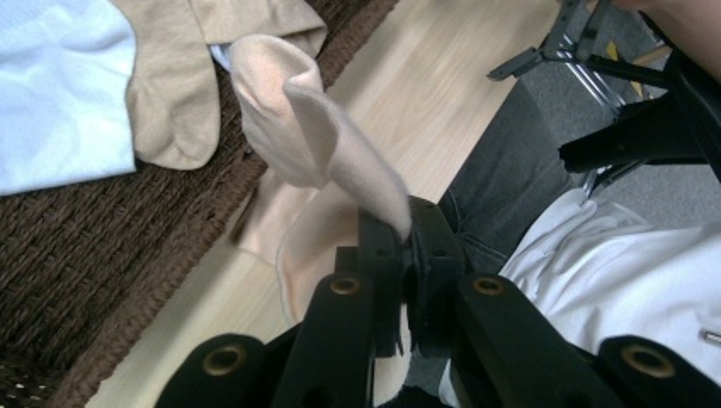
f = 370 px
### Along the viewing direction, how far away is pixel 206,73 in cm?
Pixel 206,73 sits about 26.3 cm away.

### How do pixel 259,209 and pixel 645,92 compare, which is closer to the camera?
pixel 259,209

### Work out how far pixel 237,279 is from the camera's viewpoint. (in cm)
The depth is 29.1 cm.

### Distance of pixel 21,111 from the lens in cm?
The camera is 22.6 cm from pixel 21,111.

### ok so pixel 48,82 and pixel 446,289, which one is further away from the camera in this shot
I think pixel 48,82.

